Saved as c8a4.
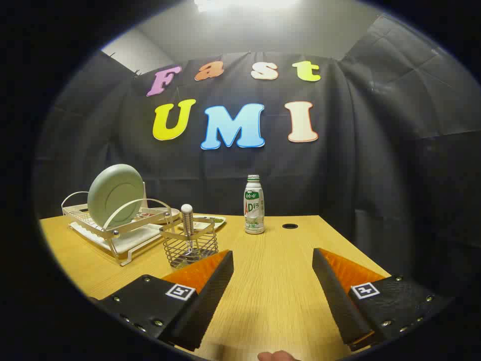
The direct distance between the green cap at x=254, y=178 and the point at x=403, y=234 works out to 26.7 in.
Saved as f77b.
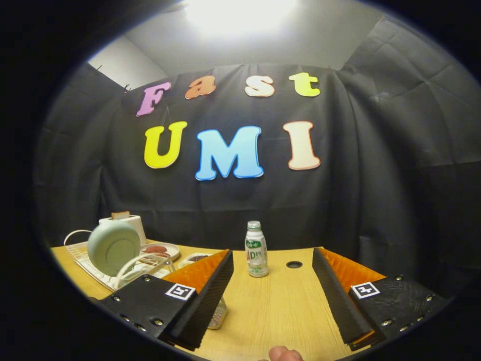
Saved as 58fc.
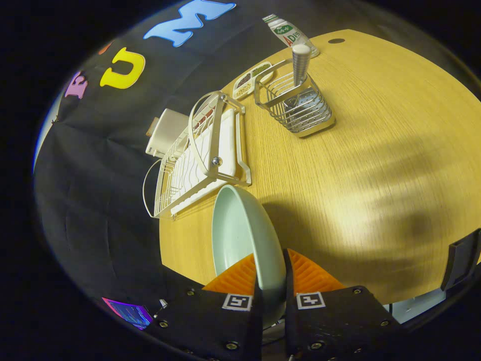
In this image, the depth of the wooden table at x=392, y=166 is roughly 4.9 in.
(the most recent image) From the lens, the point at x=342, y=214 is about 6.2 in away.
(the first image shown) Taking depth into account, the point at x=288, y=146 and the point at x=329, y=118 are 12.8 in apart.
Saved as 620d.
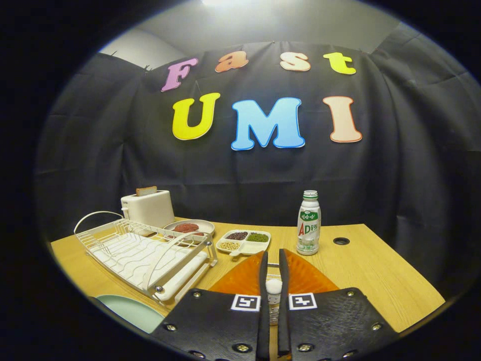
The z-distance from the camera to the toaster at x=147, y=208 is 21.4 in.
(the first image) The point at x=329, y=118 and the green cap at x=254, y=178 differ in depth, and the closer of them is the green cap at x=254, y=178.
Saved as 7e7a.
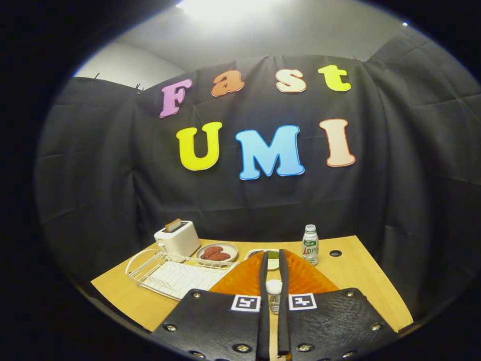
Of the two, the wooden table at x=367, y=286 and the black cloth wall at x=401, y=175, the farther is the black cloth wall.
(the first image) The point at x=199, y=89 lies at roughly 35.6 in from the camera.
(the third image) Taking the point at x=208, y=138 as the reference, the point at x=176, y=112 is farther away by 6.9 in.
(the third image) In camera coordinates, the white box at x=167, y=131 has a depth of 22.6 in.
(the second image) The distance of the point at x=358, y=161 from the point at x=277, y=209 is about 19.9 in.
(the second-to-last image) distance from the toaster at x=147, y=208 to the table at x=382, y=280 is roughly 29.2 in
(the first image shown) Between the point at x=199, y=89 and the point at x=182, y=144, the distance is 17.4 in.
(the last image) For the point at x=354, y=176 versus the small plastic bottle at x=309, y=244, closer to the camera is the small plastic bottle at x=309, y=244.
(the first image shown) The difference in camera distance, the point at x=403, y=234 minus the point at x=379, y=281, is 13.3 in.
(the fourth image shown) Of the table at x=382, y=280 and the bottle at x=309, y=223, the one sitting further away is the bottle.
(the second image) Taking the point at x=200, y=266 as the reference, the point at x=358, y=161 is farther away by 22.0 in.
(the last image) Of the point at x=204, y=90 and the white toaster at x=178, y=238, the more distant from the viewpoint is the point at x=204, y=90.
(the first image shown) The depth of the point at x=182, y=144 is 35.2 in.
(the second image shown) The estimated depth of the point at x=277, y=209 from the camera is 29.6 in.
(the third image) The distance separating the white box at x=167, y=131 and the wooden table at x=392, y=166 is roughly 26.5 in.
